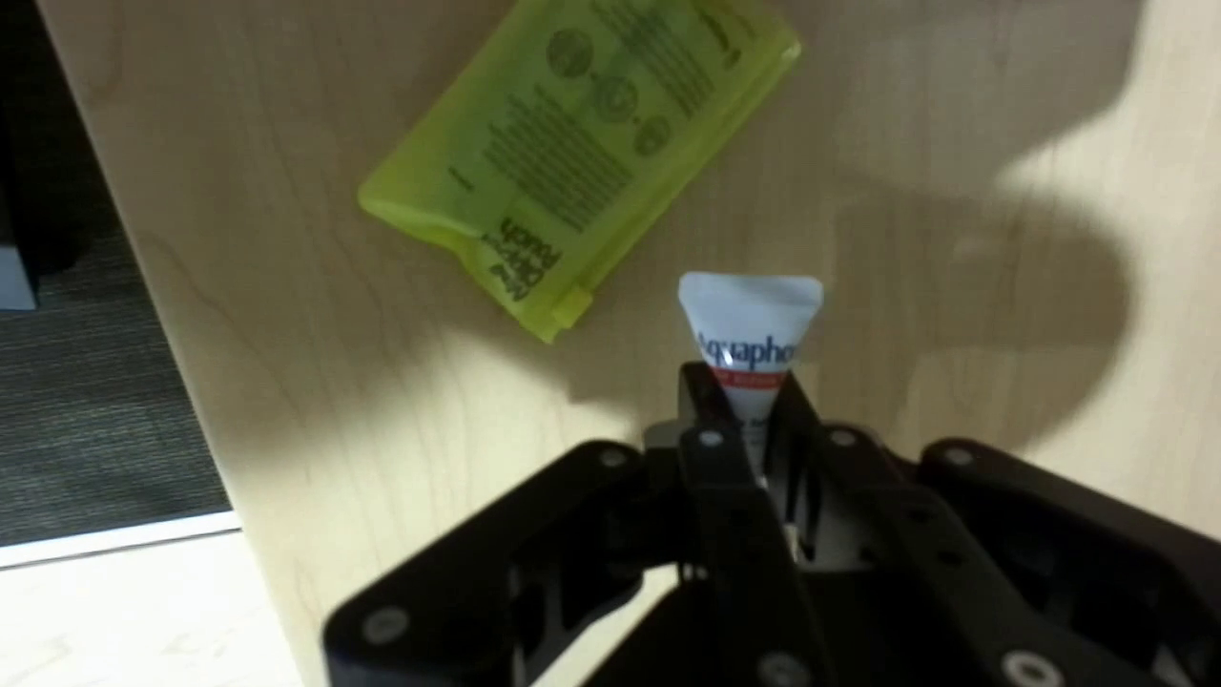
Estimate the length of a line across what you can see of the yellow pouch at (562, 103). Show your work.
Physical span ≈ 5.8 cm
Endpoints: (487, 40), (674, 199)
Span in pixels = √((674 − 487)² + (199 − 40)²) = 245 px
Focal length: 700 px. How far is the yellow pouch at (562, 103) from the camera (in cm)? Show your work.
Depth = focal length × physical span ÷ span in pixels = 700 × 5.8 ÷ 245 = 16.6 cm
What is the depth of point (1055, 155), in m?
0.205
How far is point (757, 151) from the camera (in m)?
0.188
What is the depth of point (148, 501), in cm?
96.7
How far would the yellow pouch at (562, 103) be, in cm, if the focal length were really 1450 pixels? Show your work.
Depth = focal length × physical span ÷ span in pixels = 1450 × 5.8 ÷ 245 = 34.3 cm
